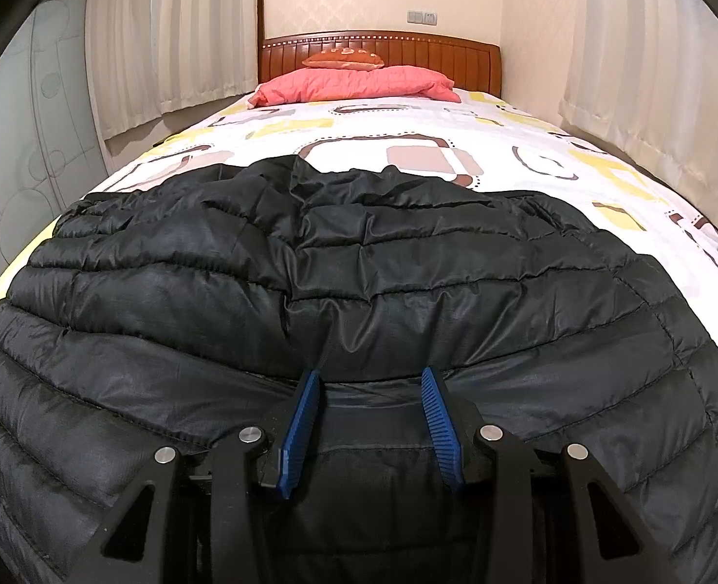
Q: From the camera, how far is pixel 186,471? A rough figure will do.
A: 2 in.
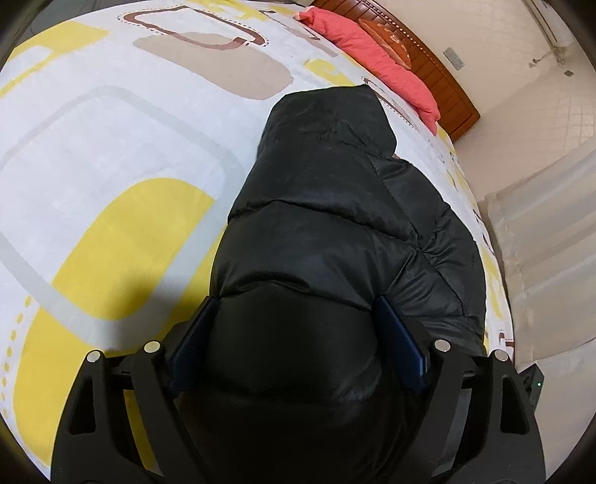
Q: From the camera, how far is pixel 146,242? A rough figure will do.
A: 4 in.
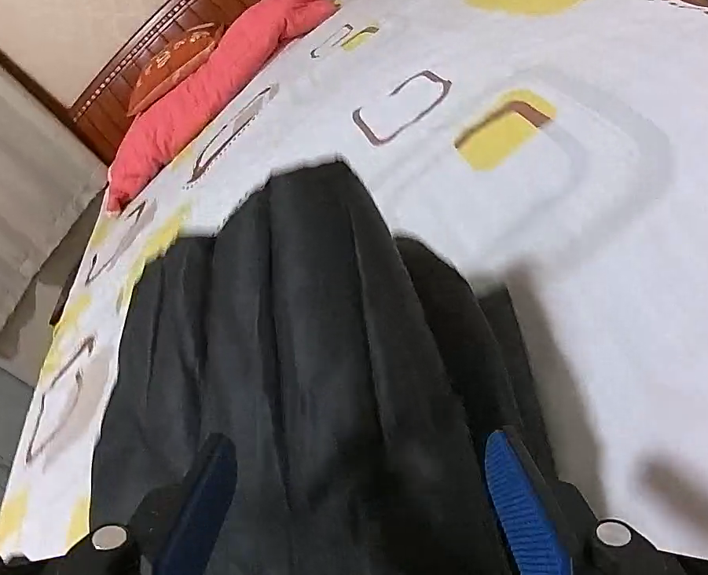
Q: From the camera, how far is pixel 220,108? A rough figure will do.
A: 47 in.
